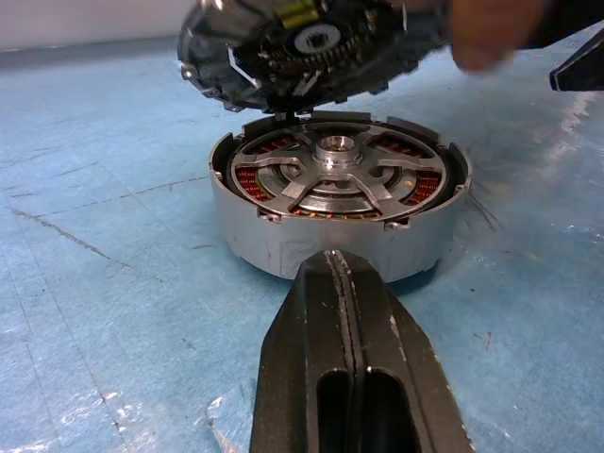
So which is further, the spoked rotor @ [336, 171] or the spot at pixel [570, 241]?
The more distant is the spot at pixel [570, 241].
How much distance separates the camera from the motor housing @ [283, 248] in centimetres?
The camera is 11.2 cm from the motor housing @ [283, 248].
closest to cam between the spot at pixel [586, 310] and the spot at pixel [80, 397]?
It looks like the spot at pixel [80, 397] is nearer.
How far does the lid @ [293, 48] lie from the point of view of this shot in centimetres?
Depth: 11.4 cm.
